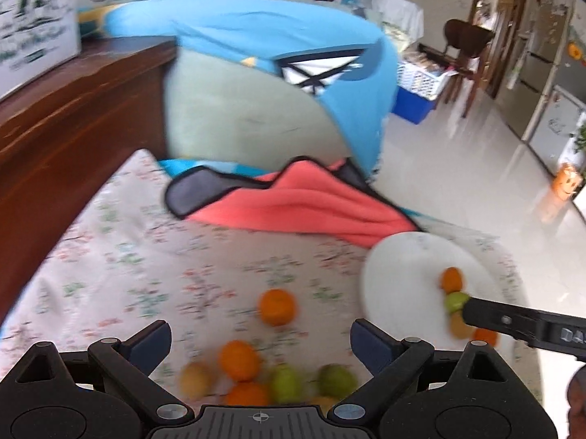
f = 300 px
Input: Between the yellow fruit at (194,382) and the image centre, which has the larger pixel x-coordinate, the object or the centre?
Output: the centre
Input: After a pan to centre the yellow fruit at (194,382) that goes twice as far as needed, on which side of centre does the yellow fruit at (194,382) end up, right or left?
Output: right
